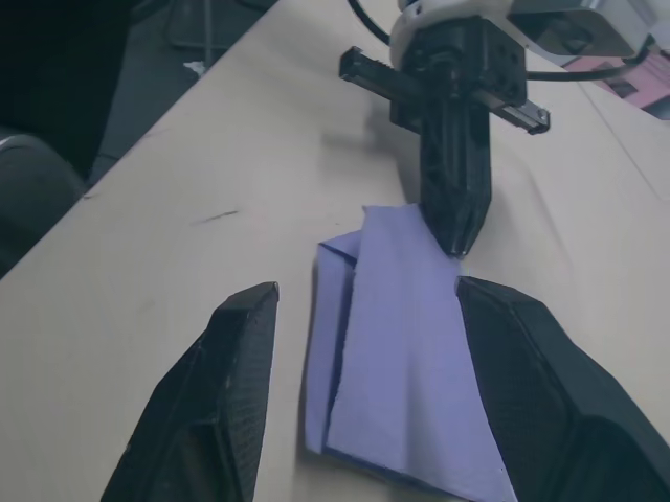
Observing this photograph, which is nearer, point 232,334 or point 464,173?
point 232,334

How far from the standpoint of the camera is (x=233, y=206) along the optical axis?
16.9 cm

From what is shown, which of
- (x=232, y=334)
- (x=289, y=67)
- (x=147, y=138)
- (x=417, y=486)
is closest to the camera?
(x=232, y=334)

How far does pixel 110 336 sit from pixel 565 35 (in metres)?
0.210

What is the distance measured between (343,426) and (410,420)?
24 millimetres

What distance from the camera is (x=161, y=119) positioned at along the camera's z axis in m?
0.185

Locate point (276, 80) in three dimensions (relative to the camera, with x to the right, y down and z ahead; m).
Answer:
(-0.034, -0.097, 0.237)

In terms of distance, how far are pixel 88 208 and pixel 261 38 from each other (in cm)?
17.0

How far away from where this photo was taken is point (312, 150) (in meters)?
0.214

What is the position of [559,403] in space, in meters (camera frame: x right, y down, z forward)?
(0.033, 0.023, 0.061)

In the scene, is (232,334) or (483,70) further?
(483,70)

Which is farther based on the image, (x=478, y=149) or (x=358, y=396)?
(x=478, y=149)

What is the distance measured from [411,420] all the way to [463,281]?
0.170 feet

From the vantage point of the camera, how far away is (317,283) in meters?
0.161

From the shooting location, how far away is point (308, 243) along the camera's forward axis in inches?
6.80

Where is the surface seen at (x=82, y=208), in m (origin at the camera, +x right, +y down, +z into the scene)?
(-0.089, -0.014, 0.143)

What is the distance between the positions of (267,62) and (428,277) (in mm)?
162

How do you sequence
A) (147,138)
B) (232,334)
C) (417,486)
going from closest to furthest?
(232,334), (417,486), (147,138)

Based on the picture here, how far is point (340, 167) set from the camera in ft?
0.706

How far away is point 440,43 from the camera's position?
0.632ft

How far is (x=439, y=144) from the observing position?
19.3cm

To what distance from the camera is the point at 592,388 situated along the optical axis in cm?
6.1
